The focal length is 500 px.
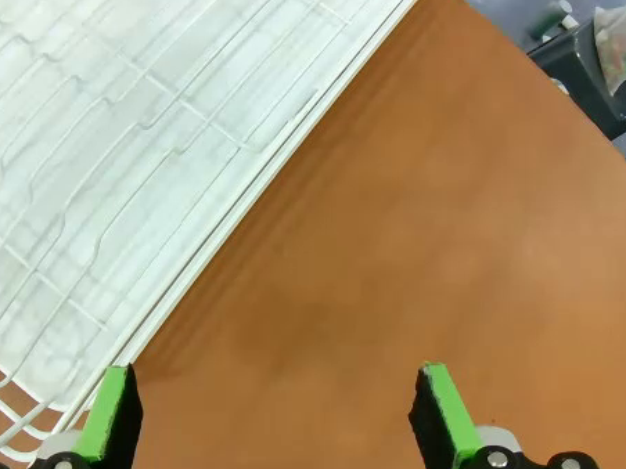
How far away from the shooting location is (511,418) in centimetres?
31.0

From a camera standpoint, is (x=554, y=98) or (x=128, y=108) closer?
(x=128, y=108)

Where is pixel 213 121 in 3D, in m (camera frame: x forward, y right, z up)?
(0.292, -0.059, 0.068)

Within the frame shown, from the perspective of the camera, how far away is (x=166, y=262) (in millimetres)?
270

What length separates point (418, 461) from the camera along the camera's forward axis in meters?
0.293

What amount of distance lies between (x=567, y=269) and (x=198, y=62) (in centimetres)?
29.1

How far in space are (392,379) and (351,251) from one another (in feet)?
0.274

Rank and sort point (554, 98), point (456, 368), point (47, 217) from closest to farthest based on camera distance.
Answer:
point (47, 217) → point (456, 368) → point (554, 98)

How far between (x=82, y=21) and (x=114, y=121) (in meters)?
0.080

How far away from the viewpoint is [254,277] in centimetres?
28.9

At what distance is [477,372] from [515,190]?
0.128 metres

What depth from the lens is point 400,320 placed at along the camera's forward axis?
0.995 ft

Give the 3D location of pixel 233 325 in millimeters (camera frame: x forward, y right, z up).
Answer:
(282, -46, -52)

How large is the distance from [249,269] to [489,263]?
0.517 ft

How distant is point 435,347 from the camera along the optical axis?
1.002 feet

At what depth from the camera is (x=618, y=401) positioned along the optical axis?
33.2cm

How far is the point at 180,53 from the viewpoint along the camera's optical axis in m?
0.296

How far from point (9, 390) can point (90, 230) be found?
109mm

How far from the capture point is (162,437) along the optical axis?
26.4 cm

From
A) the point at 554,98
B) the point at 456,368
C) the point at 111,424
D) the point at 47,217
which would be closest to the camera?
the point at 111,424

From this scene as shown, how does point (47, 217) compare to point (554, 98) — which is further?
point (554, 98)

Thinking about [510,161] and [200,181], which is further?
[510,161]

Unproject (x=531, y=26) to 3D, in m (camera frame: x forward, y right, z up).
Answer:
(1.311, 0.653, 0.619)
